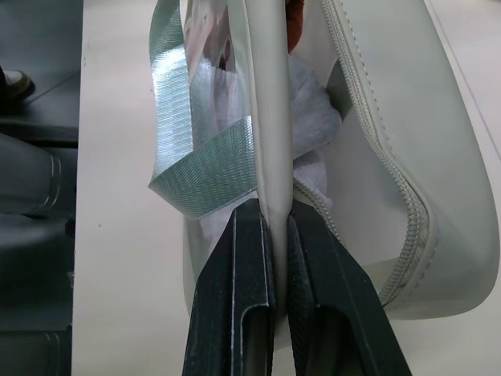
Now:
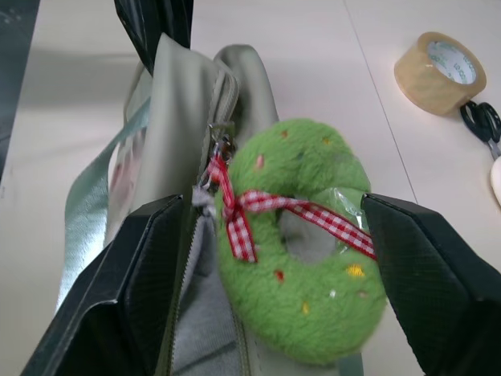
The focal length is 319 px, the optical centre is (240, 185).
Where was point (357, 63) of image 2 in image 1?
out of view
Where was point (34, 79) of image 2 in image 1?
out of view
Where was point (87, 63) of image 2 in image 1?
out of view
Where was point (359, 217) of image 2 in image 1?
out of view
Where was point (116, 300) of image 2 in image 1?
on the gripper
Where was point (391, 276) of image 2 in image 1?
on the gripper
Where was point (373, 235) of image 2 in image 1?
on the gripper
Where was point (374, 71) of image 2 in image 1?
out of view
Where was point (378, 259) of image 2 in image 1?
on the gripper
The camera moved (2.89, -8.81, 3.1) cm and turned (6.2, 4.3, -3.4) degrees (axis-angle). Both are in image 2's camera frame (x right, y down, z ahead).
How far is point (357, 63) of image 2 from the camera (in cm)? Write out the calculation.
In image 1: out of view, so can't triangulate
Estimated depth ≈ 44.0 cm
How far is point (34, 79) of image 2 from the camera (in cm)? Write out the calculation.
In image 1: out of view, so can't triangulate
Estimated depth ≈ 28.9 cm
